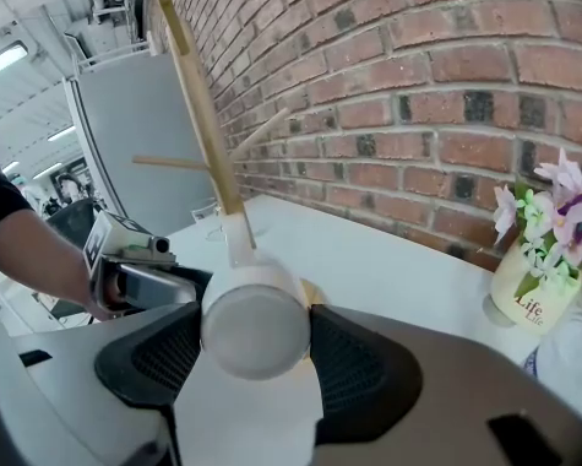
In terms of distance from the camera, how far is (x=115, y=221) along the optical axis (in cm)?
15.4

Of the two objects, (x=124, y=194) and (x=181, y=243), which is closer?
(x=181, y=243)

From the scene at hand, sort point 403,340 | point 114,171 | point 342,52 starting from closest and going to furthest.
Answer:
point 403,340 → point 342,52 → point 114,171

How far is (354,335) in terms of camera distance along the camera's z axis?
69 millimetres

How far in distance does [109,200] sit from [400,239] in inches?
41.16

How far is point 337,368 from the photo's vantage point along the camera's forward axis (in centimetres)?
7.8

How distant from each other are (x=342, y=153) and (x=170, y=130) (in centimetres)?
78.0

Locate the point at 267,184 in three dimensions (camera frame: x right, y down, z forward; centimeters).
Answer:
(-8.5, -18.2, 67.5)

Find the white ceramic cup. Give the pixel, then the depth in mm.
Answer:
(251,339), 84 mm

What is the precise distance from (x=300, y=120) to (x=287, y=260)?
0.331 meters

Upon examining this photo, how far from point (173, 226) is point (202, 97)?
887 millimetres

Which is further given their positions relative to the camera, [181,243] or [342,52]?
[181,243]

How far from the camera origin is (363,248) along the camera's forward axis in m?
0.354

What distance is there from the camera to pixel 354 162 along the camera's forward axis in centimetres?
36.7

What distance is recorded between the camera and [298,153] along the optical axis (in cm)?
47.7

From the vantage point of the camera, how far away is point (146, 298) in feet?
0.423

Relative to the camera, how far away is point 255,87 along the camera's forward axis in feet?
1.466

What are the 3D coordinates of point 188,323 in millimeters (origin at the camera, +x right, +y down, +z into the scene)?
(-48, 45, 77)
